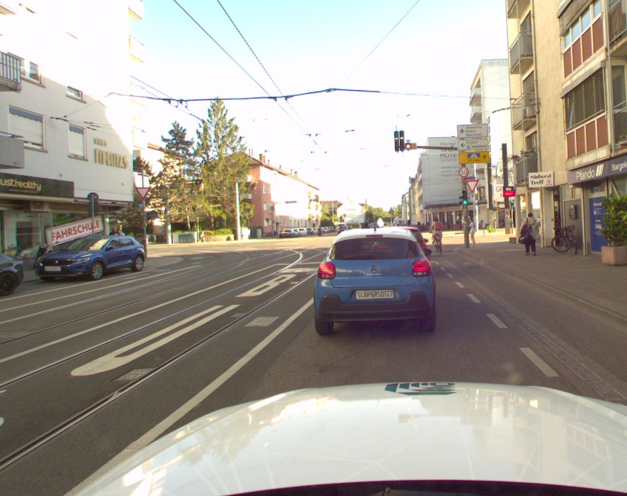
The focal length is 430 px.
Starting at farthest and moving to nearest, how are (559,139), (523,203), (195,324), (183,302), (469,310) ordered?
(523,203), (559,139), (183,302), (195,324), (469,310)

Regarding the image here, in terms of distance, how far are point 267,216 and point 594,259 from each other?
6660 cm

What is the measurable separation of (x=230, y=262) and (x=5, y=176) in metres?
8.65

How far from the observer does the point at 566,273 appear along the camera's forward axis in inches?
365

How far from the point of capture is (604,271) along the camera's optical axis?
29.2 feet

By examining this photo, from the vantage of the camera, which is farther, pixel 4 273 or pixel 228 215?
pixel 228 215

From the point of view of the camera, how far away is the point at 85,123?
21.2 meters

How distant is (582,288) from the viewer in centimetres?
742

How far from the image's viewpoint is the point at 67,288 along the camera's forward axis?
15.8 meters

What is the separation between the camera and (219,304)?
9455 mm

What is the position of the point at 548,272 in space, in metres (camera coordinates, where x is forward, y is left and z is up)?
(9.93, -6.04, -0.65)

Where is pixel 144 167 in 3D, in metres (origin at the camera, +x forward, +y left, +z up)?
(66.18, 22.31, 11.24)

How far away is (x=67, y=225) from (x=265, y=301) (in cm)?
1902

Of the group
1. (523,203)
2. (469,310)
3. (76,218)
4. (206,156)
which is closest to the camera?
(469,310)

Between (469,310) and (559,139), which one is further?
(559,139)

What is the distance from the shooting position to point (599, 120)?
34.3 feet

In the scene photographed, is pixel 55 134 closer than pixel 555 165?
No

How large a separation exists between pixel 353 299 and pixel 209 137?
5934cm

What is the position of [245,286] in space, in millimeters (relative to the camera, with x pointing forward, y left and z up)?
(11922, 1594, -964)

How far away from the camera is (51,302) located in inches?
472

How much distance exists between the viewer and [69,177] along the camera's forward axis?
74.2 ft

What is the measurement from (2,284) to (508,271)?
14.2 m

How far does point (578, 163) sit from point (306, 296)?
945 cm
